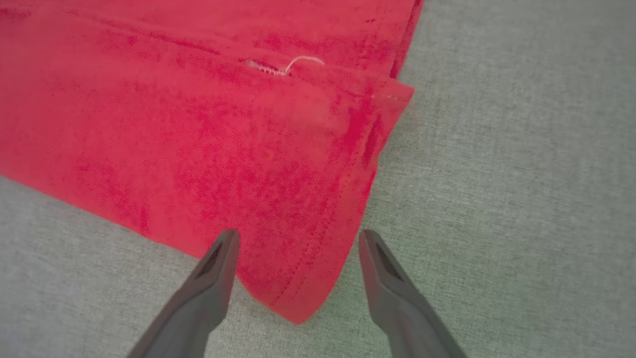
Tell me if the point at (126, 7) is nearer to the camera than 0.071 m. -> no
Along the viewing direction, how far away is the point at (174, 230)? -> roughly 0.135 m
Quick one: depth of the point at (33, 80)? -> roughly 0.146 m
how far apart the point at (126, 7) and the point at (469, 137) -> roughly 0.189 m
Estimate depth: the point at (87, 174). -> roughly 0.139 m
Quick one: depth of the point at (469, 137)? -> roughly 0.149 m
